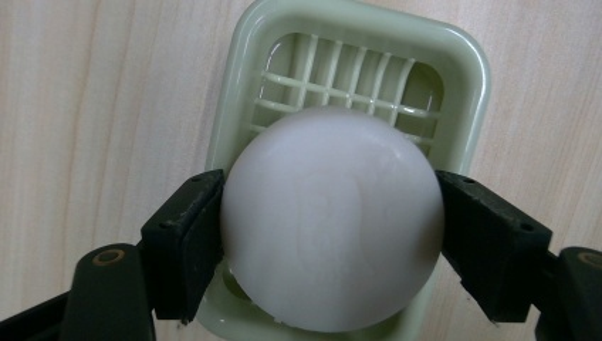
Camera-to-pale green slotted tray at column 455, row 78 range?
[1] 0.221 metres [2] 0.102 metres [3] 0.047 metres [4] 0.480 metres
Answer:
[2]
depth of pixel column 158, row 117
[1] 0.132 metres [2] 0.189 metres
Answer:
[1]
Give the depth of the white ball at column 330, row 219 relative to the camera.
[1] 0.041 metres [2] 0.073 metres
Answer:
[2]
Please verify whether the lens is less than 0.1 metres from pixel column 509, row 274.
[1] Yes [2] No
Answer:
[1]
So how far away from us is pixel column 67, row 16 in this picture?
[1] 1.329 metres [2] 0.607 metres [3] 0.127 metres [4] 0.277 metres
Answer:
[3]
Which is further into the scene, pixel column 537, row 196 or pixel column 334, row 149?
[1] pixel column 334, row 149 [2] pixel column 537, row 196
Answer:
[2]
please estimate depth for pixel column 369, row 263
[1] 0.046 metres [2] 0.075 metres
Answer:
[2]
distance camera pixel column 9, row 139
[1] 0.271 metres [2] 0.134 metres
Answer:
[2]
